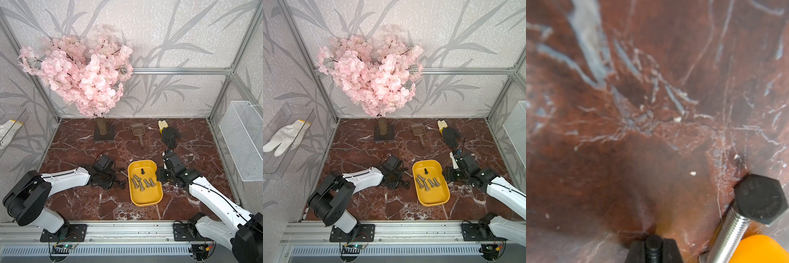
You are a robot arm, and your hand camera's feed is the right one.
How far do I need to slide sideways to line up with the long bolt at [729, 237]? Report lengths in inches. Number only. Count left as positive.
-2.0
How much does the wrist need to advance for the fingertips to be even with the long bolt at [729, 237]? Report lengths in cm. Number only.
1.7
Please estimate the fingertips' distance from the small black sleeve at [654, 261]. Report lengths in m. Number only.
0.007
